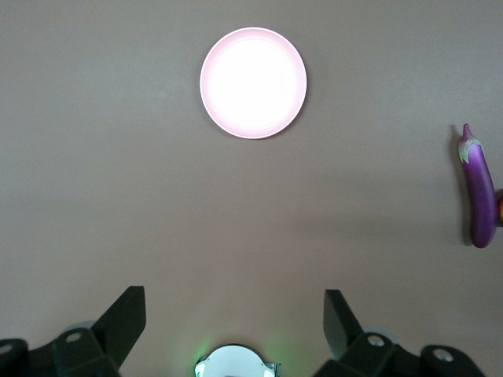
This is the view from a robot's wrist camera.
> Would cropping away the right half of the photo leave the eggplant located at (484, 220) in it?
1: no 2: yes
1
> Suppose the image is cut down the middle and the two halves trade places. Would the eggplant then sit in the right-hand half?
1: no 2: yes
1
